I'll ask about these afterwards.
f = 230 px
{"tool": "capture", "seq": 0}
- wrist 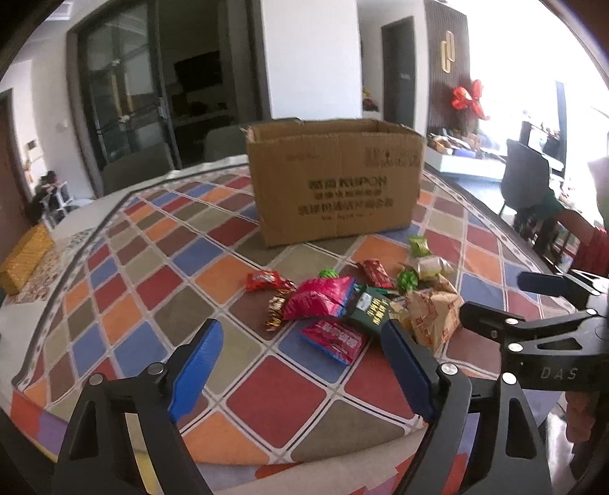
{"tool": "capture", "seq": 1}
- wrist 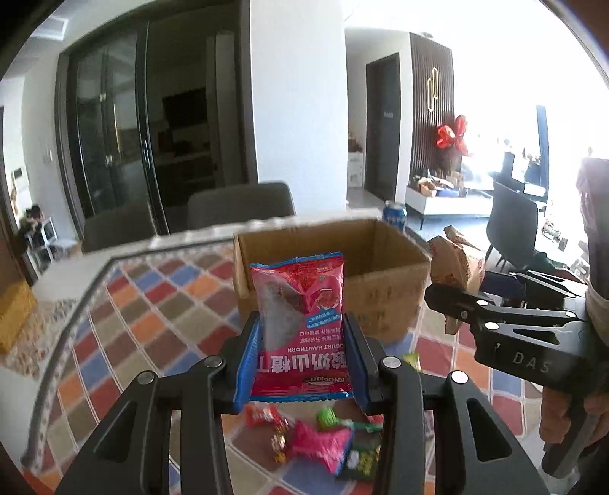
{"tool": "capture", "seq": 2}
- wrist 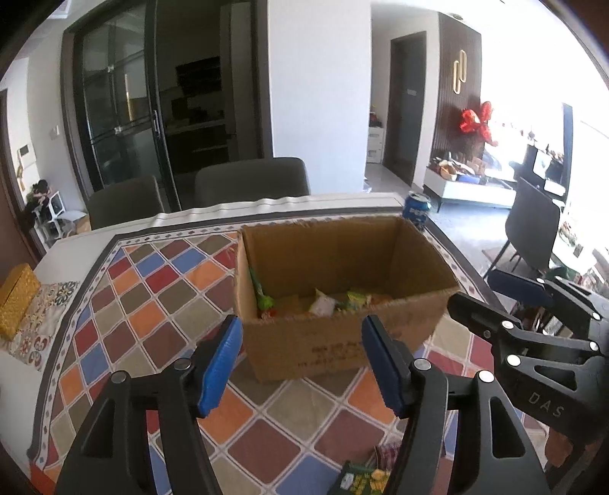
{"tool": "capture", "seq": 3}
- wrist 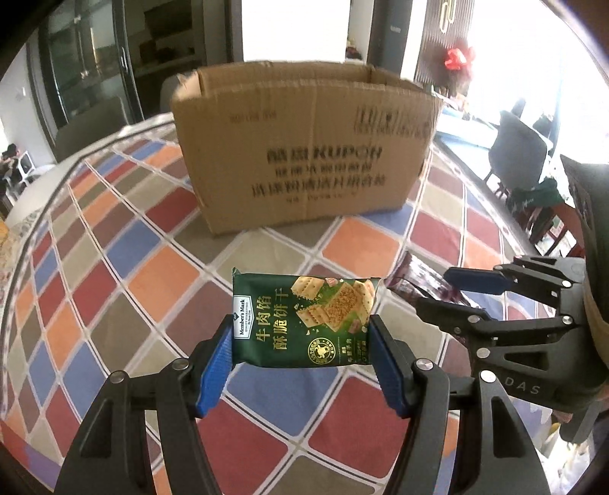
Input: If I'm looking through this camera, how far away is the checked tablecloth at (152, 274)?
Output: 21.0 cm
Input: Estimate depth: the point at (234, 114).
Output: 13.6 cm
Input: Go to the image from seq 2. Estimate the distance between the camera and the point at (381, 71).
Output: 254.2 cm
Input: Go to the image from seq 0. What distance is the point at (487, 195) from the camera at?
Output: 201.4 cm
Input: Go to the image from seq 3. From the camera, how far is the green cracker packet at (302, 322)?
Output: 11.1 cm
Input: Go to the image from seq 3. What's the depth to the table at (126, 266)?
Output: 21.4 cm
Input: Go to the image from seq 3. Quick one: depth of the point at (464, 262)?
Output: 23.3 cm
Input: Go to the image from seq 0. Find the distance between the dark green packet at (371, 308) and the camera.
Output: 20.9 cm
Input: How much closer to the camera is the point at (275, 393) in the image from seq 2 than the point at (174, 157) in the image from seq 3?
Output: 7.4 cm
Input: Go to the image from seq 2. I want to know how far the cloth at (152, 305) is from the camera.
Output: 38.2 cm
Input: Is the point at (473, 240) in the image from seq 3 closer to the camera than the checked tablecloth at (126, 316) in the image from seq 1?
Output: yes
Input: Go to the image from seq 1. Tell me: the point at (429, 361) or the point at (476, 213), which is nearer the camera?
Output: the point at (429, 361)
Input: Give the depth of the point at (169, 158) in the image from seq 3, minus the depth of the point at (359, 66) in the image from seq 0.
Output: -76.0 cm
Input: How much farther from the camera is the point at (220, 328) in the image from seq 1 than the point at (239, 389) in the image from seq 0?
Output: 19.1 cm
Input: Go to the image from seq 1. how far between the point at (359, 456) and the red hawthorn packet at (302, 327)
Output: 20.5 cm
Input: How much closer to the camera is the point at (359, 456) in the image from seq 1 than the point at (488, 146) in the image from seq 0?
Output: 184.3 cm
